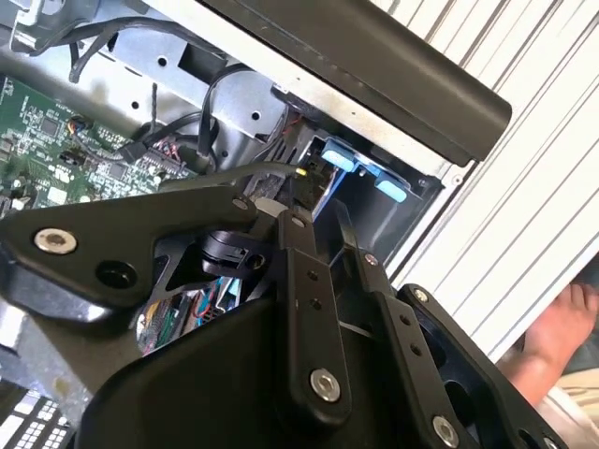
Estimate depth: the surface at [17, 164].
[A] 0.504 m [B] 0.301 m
B
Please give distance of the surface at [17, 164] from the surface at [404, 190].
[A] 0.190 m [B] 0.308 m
B
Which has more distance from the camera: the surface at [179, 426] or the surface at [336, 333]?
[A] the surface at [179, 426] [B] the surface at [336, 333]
B
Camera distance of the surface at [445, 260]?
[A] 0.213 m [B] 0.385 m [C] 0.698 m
B
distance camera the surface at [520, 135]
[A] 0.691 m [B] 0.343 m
B
